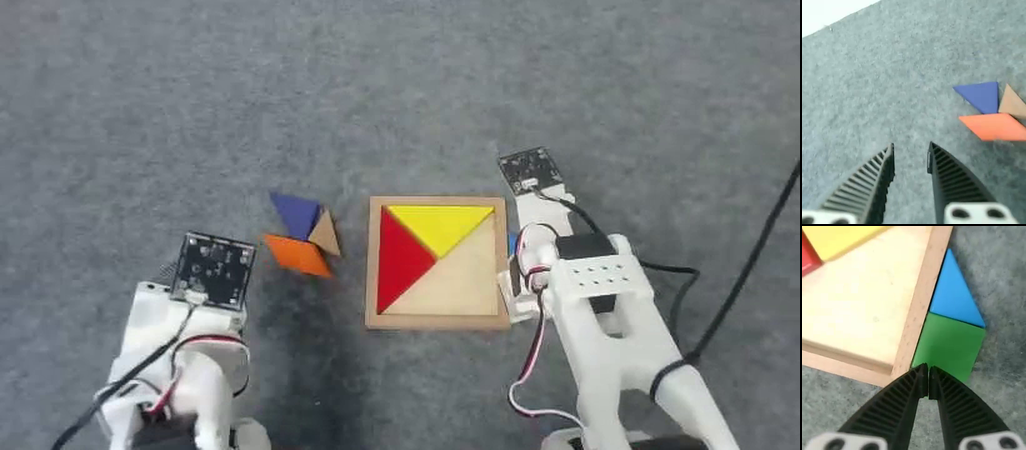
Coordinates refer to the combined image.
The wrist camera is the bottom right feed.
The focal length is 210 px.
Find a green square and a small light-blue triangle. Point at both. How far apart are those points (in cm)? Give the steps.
Green square: pixel (949, 345), depth ≈ 12.4 cm
Small light-blue triangle: pixel (954, 291), depth ≈ 11.6 cm
Offset in the image plane ≈ 3.0 cm
Depth offset = 12.4 − 11.6 = 0.8 cm
Straight-line distance = √(offset in the image plane² + depth offset²) = √(3.0² + 0.8²) = 3.1 cm
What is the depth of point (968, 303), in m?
0.12
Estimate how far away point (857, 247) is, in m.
0.11
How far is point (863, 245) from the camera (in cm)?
11.5
